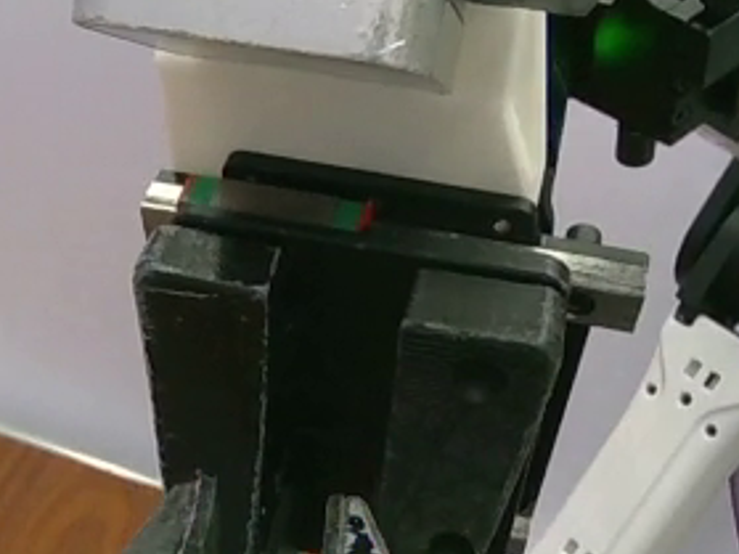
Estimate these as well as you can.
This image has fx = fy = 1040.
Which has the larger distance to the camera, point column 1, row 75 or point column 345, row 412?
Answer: Point column 1, row 75.
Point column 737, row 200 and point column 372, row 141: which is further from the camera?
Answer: Point column 737, row 200.
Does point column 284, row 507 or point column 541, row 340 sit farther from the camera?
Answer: Point column 284, row 507.
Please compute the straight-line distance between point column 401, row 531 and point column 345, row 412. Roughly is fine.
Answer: Approx. 0.02 m.
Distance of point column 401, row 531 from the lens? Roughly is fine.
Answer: Approx. 0.16 m.
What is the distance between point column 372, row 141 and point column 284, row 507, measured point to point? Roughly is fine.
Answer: Approx. 0.06 m.
